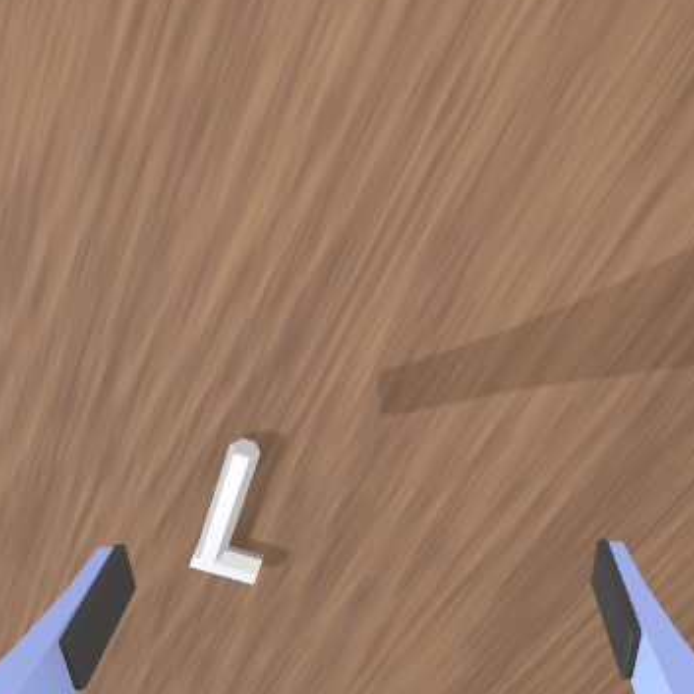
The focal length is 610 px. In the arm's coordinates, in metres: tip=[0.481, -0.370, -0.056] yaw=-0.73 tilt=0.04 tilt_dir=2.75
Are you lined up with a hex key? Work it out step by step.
Hex key: pixel (227, 518)
Spot straight below the gripper: (383, 442)
Gap right in the picture ≈ -0.040 m
Gap up in the picture ≈ -0.021 m
Picture right, in the arm's axes = (cos(yaw), sin(yaw)) = (cos(-0.73), sin(-0.73)) = (0.745, -0.667)
Picture up, in the arm's axes = (-sin(yaw), cos(yaw)) = (0.667, 0.745)
Move = gap right × picture right + gap up × picture up = -0.040 × (0.745, -0.667) + (-0.021) × (0.667, 0.745) = (-0.044, 0.011) m
Target = tip + move = (0.481, -0.370) + (-0.044, 0.011) = (0.437, -0.359) m
Length of the move = √((-0.044)² + 0.011²) = 0.045 m
Lined up (within 0.02 m)? 0.045 ≥ 0.02, so no
